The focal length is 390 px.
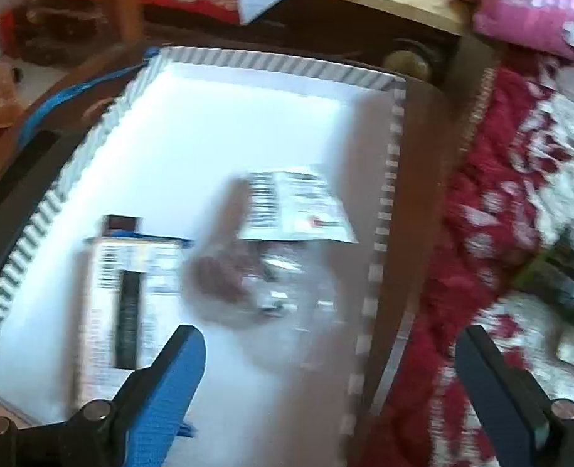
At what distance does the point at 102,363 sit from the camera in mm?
183

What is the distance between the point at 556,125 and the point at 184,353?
1.417 ft

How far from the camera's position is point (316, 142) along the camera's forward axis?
0.305 metres

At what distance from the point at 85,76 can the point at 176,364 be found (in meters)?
0.402

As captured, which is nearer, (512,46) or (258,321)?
(258,321)

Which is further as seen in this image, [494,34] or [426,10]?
[426,10]

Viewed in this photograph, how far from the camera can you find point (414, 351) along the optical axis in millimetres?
241

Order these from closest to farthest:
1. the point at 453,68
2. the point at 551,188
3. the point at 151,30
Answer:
the point at 551,188 → the point at 453,68 → the point at 151,30

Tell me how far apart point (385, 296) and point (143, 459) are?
0.637ft

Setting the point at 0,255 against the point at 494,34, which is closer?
the point at 0,255

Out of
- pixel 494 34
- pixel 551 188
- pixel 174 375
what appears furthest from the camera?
pixel 494 34

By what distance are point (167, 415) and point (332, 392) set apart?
133 millimetres

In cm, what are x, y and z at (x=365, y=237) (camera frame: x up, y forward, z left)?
(-0.3, 25.4, -5.2)

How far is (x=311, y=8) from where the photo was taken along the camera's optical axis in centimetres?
53.5

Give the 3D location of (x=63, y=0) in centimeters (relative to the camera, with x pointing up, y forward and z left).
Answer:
(62.5, 78.6, 63.9)

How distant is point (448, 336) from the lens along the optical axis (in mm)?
242

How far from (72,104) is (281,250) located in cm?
29.8

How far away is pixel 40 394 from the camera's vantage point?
192 millimetres

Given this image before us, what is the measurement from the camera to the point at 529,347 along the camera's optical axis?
0.737 feet

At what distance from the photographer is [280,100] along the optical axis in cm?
33.3

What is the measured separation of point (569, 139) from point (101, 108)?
500 mm

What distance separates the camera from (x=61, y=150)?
30.1 cm

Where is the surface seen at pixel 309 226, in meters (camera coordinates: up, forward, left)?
(0.004, 0.226, -0.013)
